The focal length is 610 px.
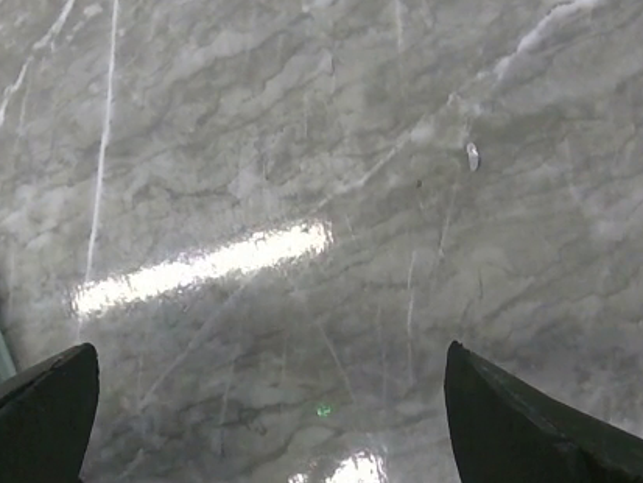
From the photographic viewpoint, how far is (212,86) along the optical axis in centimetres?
25.4

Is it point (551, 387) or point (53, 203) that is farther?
point (53, 203)

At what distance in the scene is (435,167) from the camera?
0.752ft

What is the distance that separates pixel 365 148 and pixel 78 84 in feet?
0.437

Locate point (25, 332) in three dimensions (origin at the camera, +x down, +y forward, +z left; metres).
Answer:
(0.042, 0.274, 0.137)

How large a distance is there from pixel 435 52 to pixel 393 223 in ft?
0.210

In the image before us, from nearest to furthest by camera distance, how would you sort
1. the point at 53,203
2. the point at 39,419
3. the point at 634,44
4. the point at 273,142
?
1. the point at 39,419
2. the point at 634,44
3. the point at 273,142
4. the point at 53,203

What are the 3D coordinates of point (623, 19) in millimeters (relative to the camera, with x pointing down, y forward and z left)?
(-74, 215, -101)

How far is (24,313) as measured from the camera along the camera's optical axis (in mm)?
275

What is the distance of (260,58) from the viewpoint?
0.816 feet

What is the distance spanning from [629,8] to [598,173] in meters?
0.055

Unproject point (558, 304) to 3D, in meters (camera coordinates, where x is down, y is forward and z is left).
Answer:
(0.022, 0.216, -0.082)

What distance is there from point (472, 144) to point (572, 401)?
0.319ft

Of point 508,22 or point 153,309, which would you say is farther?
point 153,309

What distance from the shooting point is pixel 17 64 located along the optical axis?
0.280 meters

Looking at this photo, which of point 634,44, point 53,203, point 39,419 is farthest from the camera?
point 53,203

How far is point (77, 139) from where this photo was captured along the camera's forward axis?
270 millimetres

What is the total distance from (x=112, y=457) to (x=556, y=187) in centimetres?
21.2

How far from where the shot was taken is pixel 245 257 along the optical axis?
247 millimetres

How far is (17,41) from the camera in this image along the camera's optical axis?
280 mm

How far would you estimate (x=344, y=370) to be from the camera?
235 mm

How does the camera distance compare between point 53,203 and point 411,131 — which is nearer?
point 411,131

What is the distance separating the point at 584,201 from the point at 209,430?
0.168 metres
